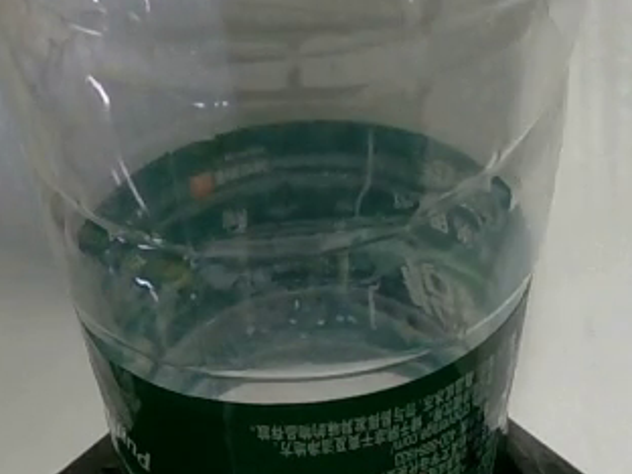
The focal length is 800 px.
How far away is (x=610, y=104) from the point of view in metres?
0.148

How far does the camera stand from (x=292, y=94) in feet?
0.464

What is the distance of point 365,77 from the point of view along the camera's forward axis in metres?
0.141

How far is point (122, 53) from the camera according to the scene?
14.1cm

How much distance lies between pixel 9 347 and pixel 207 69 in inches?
3.19

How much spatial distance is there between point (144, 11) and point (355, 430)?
0.273 ft

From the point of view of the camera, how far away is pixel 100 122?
14.5 cm

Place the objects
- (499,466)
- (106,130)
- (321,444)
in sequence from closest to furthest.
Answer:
1. (321,444)
2. (499,466)
3. (106,130)

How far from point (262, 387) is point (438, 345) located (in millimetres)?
22

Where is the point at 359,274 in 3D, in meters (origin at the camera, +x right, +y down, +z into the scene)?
(0.005, 0.005, 0.098)

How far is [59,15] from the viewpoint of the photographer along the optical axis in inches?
5.52

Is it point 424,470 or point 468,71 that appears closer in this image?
point 424,470

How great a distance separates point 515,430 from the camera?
128 millimetres

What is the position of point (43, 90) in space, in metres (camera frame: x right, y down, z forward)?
(-0.049, -0.026, 0.146)

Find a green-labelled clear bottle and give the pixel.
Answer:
(280, 225)

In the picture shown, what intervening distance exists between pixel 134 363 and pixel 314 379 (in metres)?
0.022

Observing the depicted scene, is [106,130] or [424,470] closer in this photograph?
[424,470]

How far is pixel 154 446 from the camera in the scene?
9.9 cm
